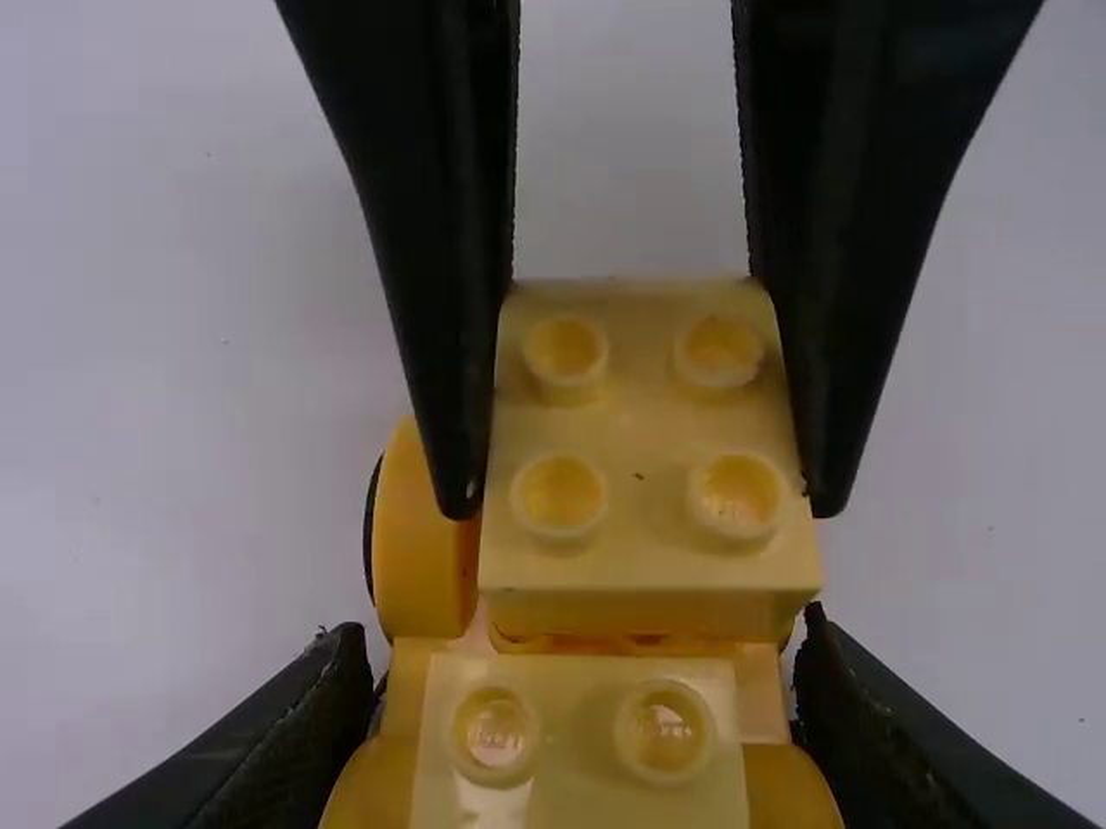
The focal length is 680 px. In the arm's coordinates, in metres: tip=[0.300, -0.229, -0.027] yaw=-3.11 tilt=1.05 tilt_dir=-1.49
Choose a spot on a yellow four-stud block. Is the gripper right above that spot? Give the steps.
Yellow four-stud block: pixel (645, 449)
Spot straight below the gripper: (571, 665)
Error right in the image ≈ 0.010 m
Error up in the image ≈ 0.011 m
Image right, in the arm's axes = (cos(yaw), sin(yaw)) = (cos(-3.11), sin(-3.11)) = (-1.000, -0.032)
Image up, in the arm's axes = (-sin(yaw), cos(yaw)) = (0.032, -1.000)
Move = error right × image right + error up × image up = 0.010 × (-1.000, -0.032) + 0.011 × (0.032, -1.000) = (-0.010, -0.011) m
Target = tip + move = (0.300, -0.229) + (-0.010, -0.011) = (0.290, -0.240) m
Length of the move = √((-0.010)² + (-0.011)²) = 0.015 m
Lined up (within 0.02 m)? 0.015 < 0.02, so yes
